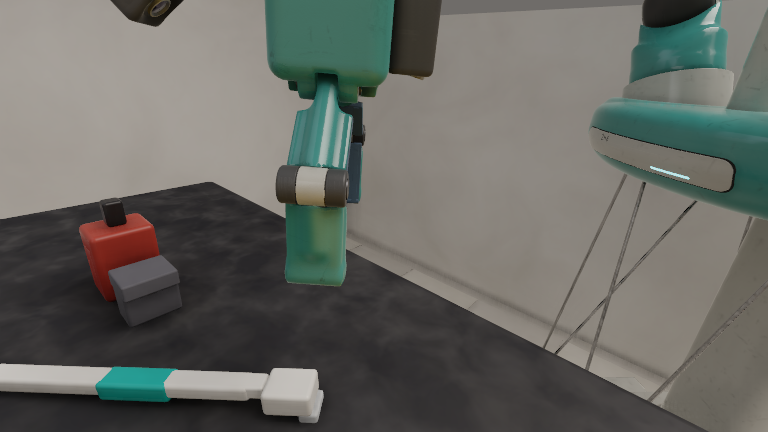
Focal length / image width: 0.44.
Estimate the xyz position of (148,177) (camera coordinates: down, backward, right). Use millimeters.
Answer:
(-145, -1332, -887)

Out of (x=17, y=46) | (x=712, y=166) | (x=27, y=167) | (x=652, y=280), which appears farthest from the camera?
(x=652, y=280)

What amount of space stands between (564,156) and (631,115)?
2.752ft

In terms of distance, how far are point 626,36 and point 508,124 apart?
45.1cm

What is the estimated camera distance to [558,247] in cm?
141.4

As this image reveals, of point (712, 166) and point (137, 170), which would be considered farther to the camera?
point (137, 170)

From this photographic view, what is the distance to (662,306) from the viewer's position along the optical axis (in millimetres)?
1230

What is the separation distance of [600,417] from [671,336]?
1324 millimetres

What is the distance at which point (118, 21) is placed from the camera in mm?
1137

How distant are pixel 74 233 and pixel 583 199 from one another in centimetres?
142.6

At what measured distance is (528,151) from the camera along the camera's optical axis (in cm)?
139.6

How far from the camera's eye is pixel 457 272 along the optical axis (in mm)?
1774

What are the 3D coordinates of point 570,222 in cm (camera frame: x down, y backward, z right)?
(2.5, -136.0, 71.7)

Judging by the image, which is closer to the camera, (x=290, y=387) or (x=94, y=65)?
(x=290, y=387)

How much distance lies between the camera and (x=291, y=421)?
24.0 cm

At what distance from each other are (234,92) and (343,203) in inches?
61.57

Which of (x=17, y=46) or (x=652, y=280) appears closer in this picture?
(x=17, y=46)

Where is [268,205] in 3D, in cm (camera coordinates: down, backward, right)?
(-5.3, -177.0, -57.8)

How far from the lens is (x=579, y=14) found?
1.176 meters

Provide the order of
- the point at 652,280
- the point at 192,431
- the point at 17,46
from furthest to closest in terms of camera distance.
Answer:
1. the point at 652,280
2. the point at 17,46
3. the point at 192,431

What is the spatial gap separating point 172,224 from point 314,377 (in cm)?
38.3

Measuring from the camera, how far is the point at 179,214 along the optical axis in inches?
21.40

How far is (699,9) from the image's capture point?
1.954ft
